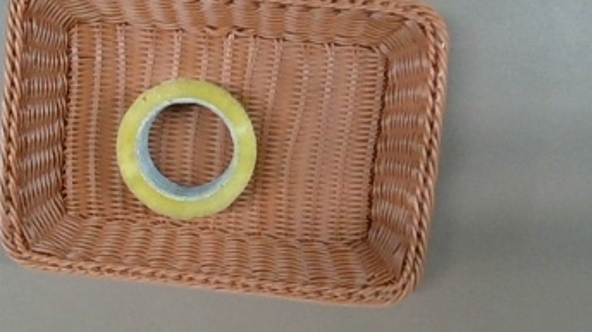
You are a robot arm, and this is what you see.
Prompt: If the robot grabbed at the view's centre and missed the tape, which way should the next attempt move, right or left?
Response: left

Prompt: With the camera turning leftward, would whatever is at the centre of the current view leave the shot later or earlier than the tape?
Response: earlier

